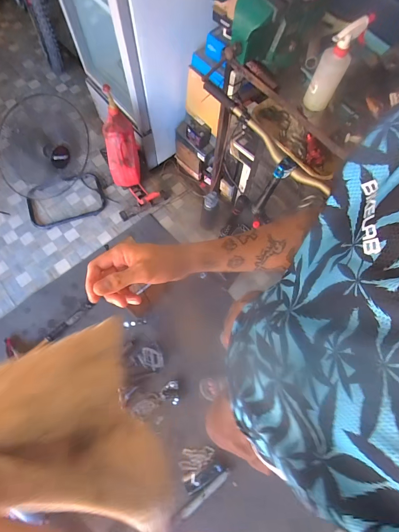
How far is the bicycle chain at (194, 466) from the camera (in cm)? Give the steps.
Edge pixels: (181, 474), (214, 449)
True size ≈ 18.6 cm
Apparent size = sqrt((214 - 181)^2 + (474 - 449)^2) = 41 px
Focal length ≈ 290 px
Depth = focal length * true size / apparent size = 290 * 18.6 / 41 = 131.6 cm
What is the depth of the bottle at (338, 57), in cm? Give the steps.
Edge pixels: (363, 15), (312, 112)
True size ≈ 28.9 cm
Apparent size = sqrt((363 - 312)^2 + (112 - 15)^2) = 110 px
Depth = focal length * true size / apparent size = 290 * 28.9 / 110 = 76.2 cm
